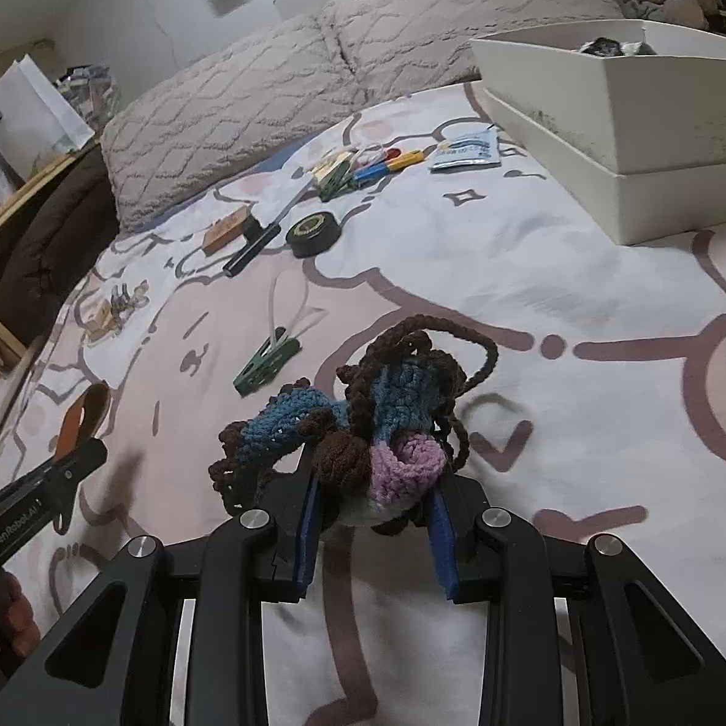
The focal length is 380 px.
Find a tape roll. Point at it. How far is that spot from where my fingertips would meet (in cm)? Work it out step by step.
Where the fingertips would meet: pixel (377, 456), depth ≈ 12.9 cm
Tape roll: pixel (314, 234), depth ≈ 30.5 cm
Ahead = object depth - fingertip depth = 30.5 - 12.9 = 17.6 cm
Right of the fingertips ≈ -5.1 cm
Down from the fingertips ≈ -13.5 cm
Total distance = sqrt(ahead^2 + right^2 + down^2) = sqrt(17.6^2 + (-5.1)^2 + (-13.5)^2) = 22.8 cm
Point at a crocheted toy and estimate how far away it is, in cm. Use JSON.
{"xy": [382, 447], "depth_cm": 9.3}
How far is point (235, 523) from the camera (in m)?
0.072
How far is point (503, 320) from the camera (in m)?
0.187
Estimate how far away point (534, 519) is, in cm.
11.8
